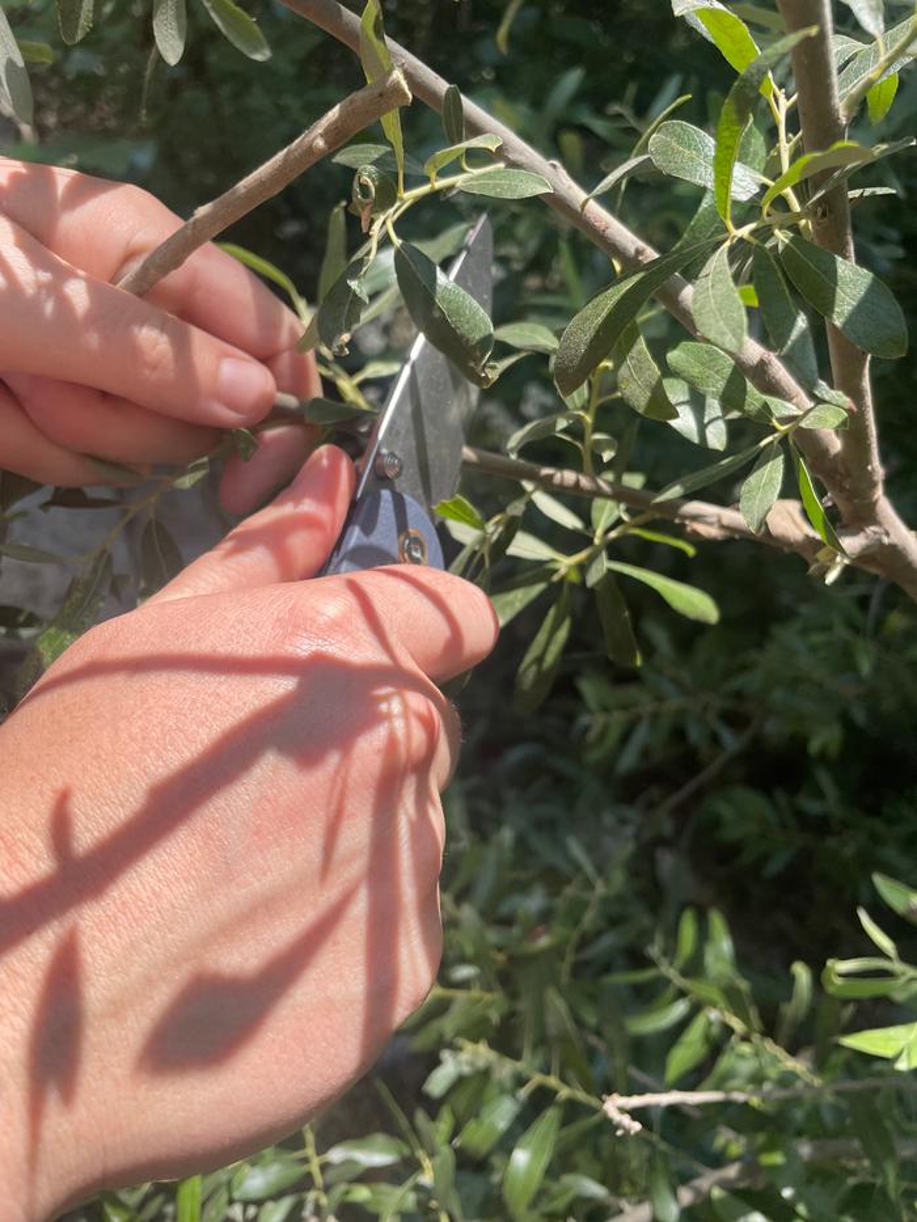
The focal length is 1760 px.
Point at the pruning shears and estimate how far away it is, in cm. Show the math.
Position in the image: (417, 443)
Endpoints: (375, 566), (485, 215)
Apparent size = √((485 - 375)² + (566 - 215)²) = 368 px
True size ≈ 10.2 cm
Distance from the camera = focal length · true size / apparent size = 1760 · 10.2 / 368 = 48.8 cm
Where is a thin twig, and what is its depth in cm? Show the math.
Position in the image: (645, 500)
Endpoints: (461, 456), (820, 542)
Apparent size = √((820 - 461)² + (542 - 456)²) = 369 px
True size ≈ 9.8 cm
Distance from the camera = focal length · true size / apparent size = 1760 · 9.8 / 369 = 46.7 cm
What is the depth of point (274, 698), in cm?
41.3
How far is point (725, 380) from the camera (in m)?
0.406
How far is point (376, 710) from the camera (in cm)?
41.8
